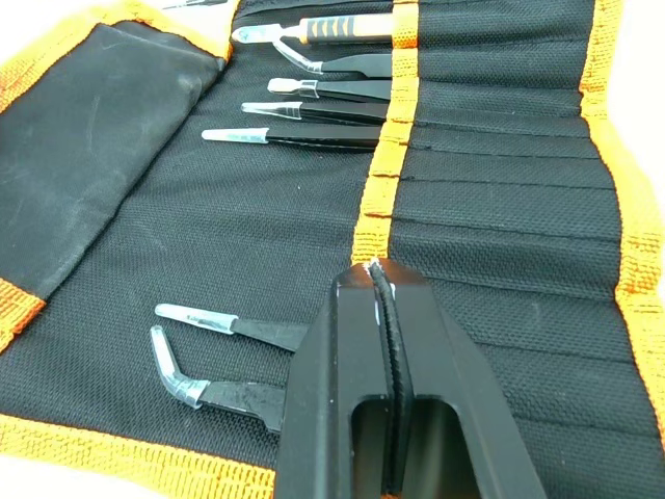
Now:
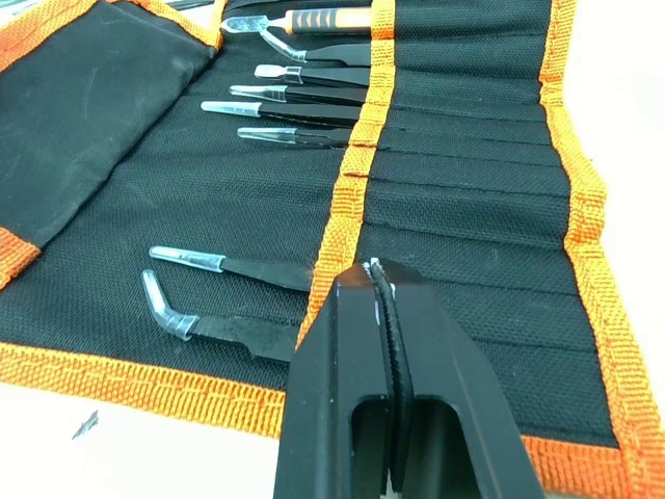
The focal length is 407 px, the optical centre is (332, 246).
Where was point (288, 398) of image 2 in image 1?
on the gripper
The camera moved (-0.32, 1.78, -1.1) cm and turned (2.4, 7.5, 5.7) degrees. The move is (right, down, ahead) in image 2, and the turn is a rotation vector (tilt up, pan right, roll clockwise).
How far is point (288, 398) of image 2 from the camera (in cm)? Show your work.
In image 1: it moves with the camera, so can't triangulate
Estimated depth: about 6.1 cm
